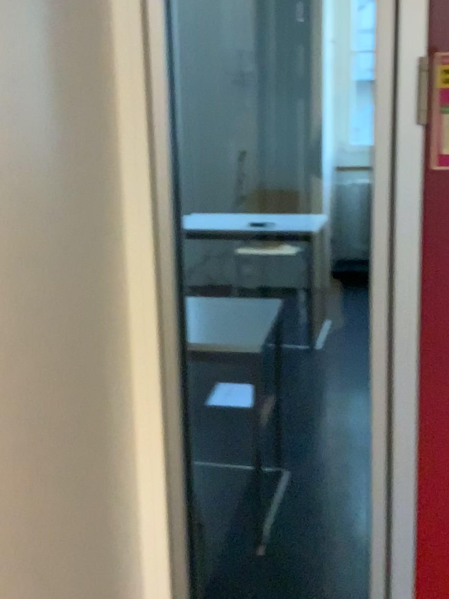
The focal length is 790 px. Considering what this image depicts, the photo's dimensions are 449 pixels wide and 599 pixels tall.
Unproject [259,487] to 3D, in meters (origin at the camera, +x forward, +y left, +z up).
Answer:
(3.20, -0.14, -0.75)

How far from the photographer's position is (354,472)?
10.9 ft

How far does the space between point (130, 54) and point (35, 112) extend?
39cm

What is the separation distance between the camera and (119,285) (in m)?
1.63

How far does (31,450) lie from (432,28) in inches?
39.5

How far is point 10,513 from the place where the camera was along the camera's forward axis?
119cm

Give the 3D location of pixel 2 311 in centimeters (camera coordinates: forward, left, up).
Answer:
(114, 32, -2)

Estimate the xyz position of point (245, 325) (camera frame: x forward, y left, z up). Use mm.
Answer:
(3057, -78, -101)

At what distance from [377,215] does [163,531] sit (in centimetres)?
87

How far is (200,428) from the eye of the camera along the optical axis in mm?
3704

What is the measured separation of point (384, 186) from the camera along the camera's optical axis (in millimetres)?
1514

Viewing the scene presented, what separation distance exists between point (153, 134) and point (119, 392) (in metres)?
0.54

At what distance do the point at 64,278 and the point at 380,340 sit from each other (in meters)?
0.63

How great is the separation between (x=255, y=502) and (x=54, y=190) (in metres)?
2.08

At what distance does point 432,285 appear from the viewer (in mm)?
1531

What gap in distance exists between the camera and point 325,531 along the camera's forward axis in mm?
2887

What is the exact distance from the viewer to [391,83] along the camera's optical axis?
1.45m

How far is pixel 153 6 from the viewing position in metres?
1.53
